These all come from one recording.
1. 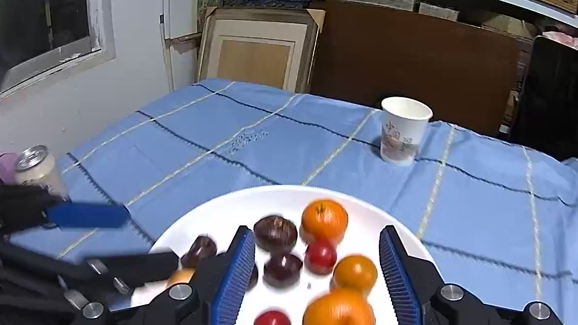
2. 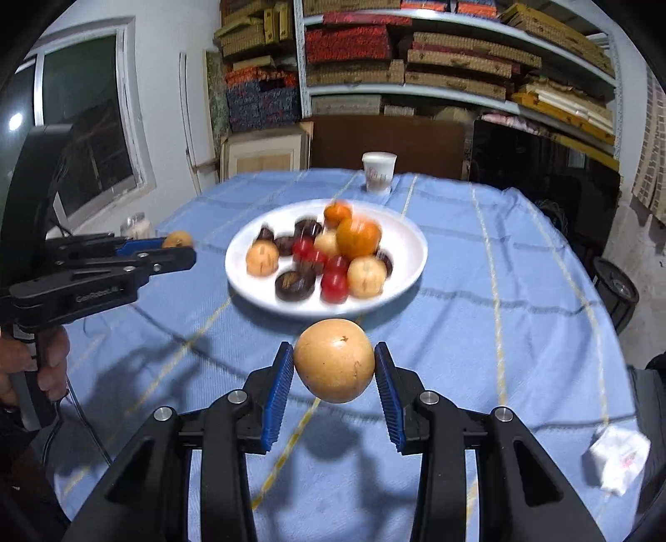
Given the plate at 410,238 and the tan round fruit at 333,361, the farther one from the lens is the plate.
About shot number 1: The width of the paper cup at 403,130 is 6.1 centimeters.
